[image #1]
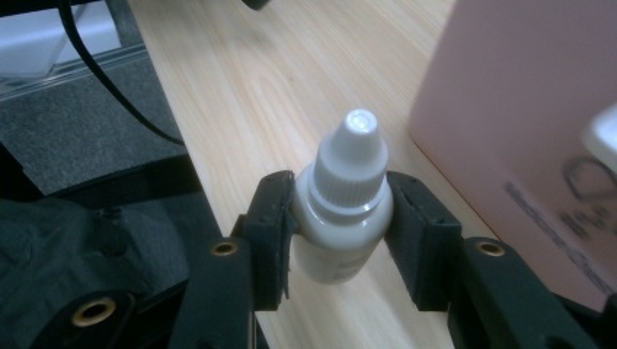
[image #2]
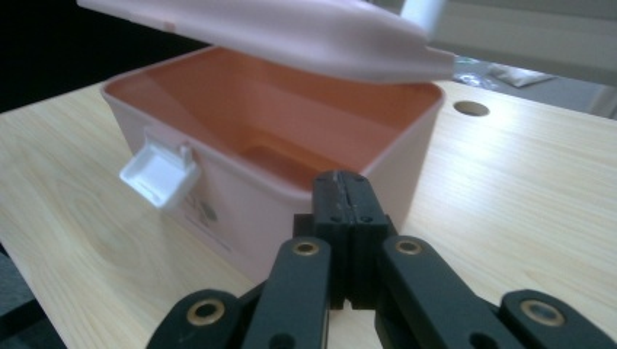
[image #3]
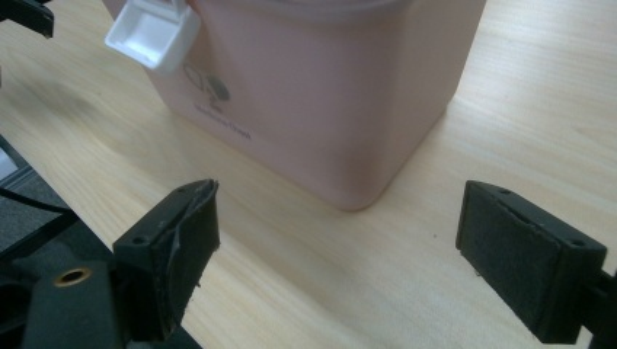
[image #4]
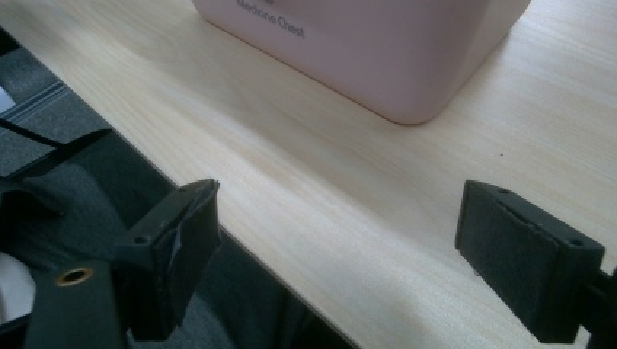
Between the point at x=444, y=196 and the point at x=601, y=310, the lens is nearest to the point at x=601, y=310.
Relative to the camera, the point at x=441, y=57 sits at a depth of 140 mm.
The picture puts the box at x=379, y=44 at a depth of 149 mm.
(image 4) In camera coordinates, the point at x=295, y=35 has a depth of 183 mm.
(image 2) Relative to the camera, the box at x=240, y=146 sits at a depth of 359 mm.
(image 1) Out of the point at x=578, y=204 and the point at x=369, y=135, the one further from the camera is the point at x=578, y=204.
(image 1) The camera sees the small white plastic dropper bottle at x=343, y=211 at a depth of 80 mm.
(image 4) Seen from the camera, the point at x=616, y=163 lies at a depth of 160 mm.
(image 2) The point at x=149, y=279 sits 251 mm from the camera.
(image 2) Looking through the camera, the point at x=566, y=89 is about 1932 mm away.
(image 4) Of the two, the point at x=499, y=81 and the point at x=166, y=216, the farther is the point at x=499, y=81.
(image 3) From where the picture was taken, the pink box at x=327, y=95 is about 130 mm away.
